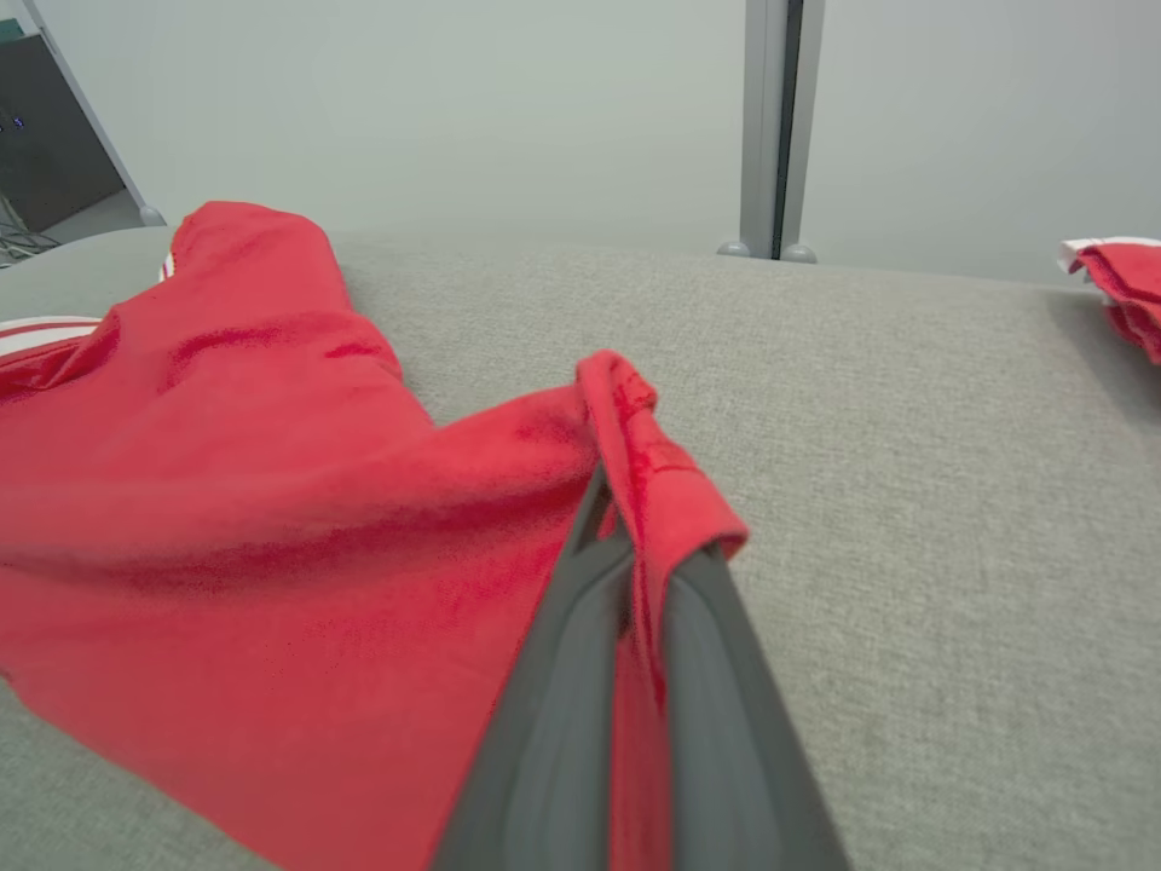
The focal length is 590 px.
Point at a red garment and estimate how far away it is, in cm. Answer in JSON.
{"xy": [234, 558], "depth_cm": 17.3}
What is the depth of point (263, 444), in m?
0.21
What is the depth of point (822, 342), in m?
0.27
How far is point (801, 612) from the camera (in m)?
0.17
